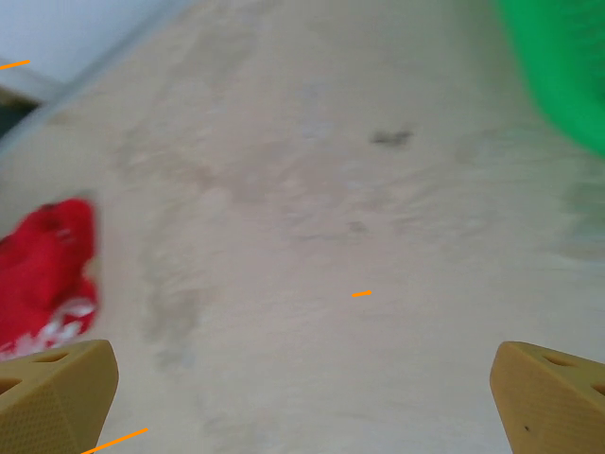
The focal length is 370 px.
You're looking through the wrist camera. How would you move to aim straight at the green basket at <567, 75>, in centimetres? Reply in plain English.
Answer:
10.7 cm right and 5.9 cm up in the tool frame.
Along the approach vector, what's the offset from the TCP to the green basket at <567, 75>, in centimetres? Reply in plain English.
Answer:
9.4 cm ahead.
